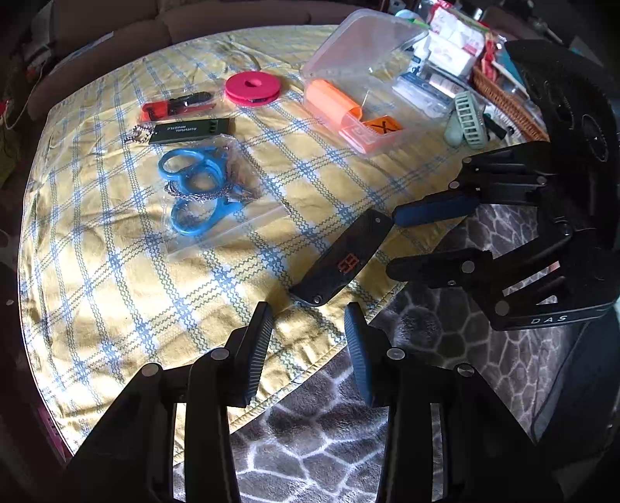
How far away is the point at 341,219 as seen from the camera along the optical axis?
0.506ft

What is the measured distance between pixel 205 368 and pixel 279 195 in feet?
0.38

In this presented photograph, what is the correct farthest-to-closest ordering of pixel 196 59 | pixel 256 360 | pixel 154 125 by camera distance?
pixel 196 59 > pixel 154 125 > pixel 256 360

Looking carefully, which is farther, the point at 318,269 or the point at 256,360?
the point at 318,269

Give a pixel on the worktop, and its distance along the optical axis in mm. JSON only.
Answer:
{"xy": [116, 271], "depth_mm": 112}

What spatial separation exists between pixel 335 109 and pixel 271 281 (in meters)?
0.16

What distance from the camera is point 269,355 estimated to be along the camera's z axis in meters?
0.12

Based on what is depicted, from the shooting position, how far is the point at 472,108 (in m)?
0.20

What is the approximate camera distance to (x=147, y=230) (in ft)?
0.42

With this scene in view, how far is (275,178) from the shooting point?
0.16 meters

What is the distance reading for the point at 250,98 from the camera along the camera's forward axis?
0.19 metres

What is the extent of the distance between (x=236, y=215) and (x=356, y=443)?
0.16 meters

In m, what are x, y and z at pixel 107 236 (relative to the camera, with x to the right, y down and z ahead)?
(-0.135, -0.009, 0.119)

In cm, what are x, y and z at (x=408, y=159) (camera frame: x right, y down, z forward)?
(9.4, -8.4, 19.9)

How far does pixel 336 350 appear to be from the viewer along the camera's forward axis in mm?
121

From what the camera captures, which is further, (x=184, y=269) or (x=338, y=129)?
(x=338, y=129)

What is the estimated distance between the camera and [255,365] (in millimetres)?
83

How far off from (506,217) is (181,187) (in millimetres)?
320
